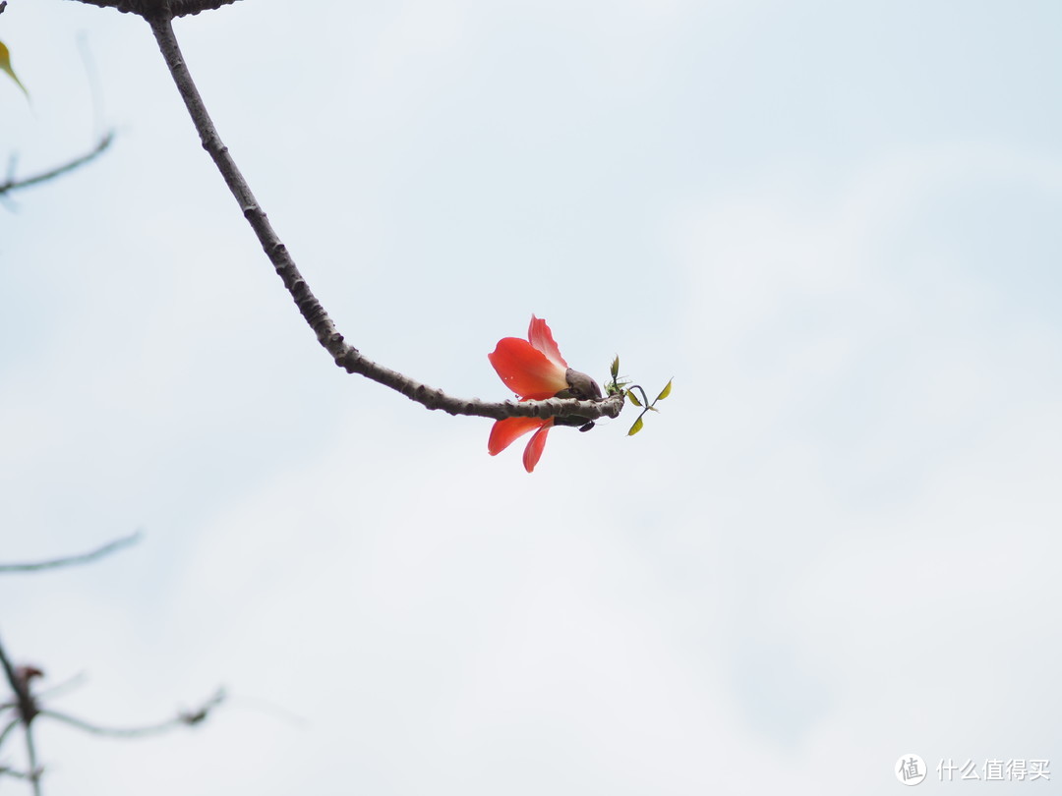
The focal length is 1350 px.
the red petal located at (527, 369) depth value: 90.3 centimeters.
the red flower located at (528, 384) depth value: 90.1 centimeters.
